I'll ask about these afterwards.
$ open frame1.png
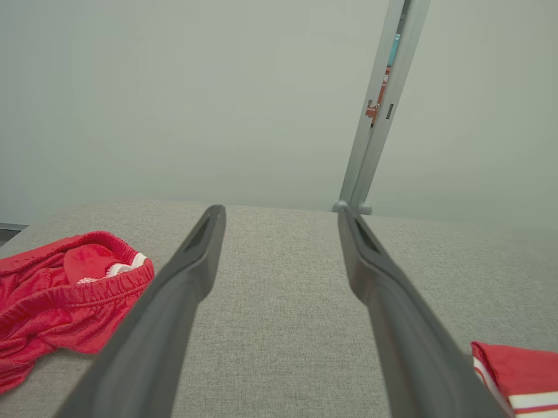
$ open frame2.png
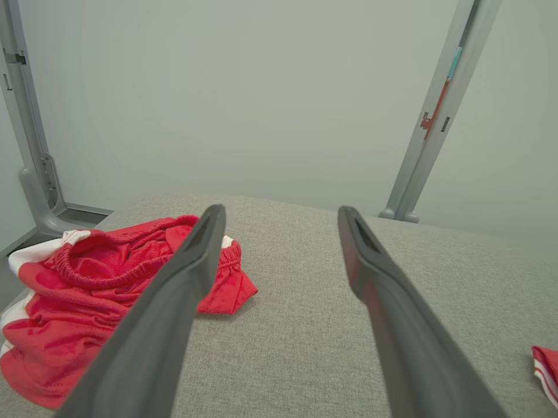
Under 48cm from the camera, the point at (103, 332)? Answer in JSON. {"estimate": true}
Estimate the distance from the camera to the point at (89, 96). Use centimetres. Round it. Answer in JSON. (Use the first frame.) {"estimate_cm": 59}
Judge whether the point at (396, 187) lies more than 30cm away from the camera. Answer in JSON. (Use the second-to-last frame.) {"estimate": true}
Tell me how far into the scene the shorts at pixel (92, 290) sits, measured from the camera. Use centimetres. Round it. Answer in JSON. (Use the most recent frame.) {"estimate_cm": 23}
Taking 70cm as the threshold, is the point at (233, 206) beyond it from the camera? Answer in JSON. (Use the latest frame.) {"estimate": false}
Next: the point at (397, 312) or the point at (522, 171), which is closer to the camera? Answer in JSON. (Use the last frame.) {"estimate": "point at (397, 312)"}
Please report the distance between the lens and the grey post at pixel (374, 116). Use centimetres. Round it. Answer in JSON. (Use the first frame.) {"estimate_cm": 65}
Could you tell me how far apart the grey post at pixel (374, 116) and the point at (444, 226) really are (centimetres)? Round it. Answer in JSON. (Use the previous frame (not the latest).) {"estimate_cm": 32}
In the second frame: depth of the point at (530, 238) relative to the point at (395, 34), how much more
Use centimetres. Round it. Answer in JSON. {"estimate_cm": 20}
